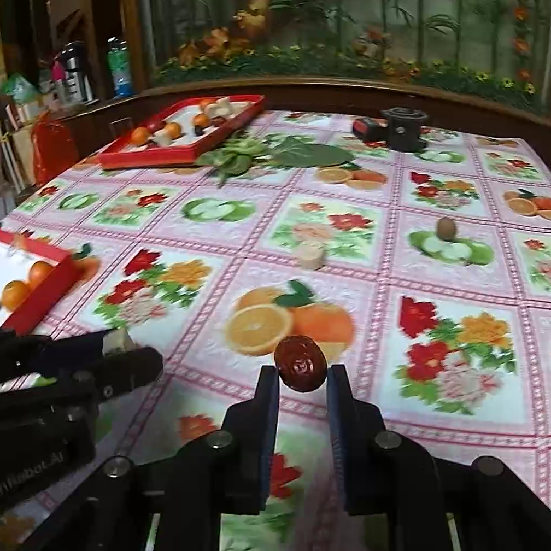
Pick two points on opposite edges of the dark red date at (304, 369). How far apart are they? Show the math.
Real size: about 2.4 cm
Edge pixels: (290, 336), (313, 391)
Apparent size = sqrt((313 - 290)^2 + (391 - 336)^2) = 60 px
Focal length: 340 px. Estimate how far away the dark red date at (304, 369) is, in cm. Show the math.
Depth = focal length * real size / apparent size = 340 * 2.4 / 60 = 13.6 cm
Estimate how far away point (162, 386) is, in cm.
18.5
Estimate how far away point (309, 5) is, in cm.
87.0
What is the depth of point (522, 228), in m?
0.287
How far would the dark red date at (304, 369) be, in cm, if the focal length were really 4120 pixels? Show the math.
Depth = focal length * real size / apparent size = 4120 * 2.4 / 60 = 164.8 cm
